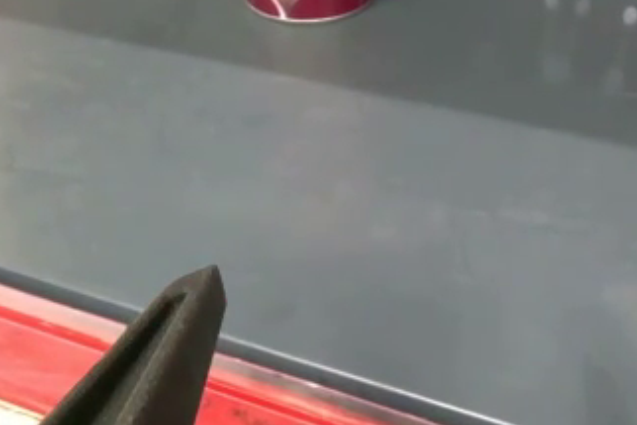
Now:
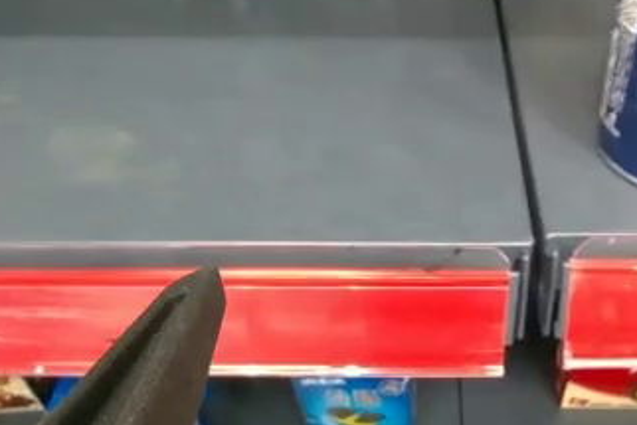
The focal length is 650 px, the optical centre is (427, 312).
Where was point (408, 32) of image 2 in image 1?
out of view
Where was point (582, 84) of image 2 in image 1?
out of view
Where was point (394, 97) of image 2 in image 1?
out of view
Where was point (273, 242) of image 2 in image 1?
out of view
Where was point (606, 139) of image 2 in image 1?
out of view
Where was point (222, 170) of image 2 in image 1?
out of view
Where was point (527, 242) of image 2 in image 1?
out of view
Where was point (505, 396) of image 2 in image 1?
out of view
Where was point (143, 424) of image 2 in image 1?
on the gripper
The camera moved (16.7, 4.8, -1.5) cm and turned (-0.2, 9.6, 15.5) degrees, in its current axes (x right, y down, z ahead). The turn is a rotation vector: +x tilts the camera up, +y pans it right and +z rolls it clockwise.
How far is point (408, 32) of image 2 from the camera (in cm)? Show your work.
In image 1: out of view, so can't triangulate
Estimated depth ≈ 30.5 cm
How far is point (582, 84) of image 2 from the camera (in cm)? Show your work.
In image 1: out of view, so can't triangulate
Estimated depth ≈ 27.2 cm
